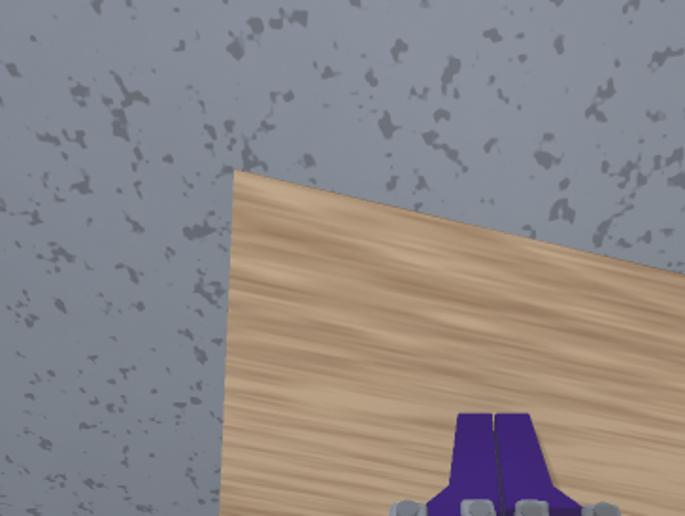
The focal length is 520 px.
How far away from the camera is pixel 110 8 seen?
0.423 ft

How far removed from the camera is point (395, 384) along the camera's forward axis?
15.0 centimetres

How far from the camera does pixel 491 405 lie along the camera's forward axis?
14.7cm

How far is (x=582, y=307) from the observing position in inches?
5.13

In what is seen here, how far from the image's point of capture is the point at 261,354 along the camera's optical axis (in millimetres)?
154

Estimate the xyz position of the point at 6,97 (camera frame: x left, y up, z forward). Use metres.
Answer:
(0.073, 0.034, 0.141)

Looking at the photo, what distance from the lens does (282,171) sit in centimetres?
13.4

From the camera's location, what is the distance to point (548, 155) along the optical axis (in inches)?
4.72

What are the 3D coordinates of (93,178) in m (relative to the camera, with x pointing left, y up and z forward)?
(0.058, 0.017, 0.144)

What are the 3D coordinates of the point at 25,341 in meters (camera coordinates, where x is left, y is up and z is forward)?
(0.087, -0.026, 0.167)

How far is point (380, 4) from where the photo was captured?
0.384 ft

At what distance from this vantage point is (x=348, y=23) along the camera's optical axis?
120 millimetres
